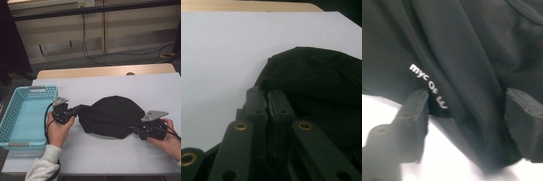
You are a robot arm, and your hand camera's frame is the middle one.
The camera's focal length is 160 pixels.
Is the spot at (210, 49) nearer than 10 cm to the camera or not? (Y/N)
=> N.
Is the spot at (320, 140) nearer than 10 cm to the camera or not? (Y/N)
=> Y.
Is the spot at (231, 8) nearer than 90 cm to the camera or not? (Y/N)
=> Y.
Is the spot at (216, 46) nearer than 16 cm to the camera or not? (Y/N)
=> N.
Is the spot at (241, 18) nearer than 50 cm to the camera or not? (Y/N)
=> Y.
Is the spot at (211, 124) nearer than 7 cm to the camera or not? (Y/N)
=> N.
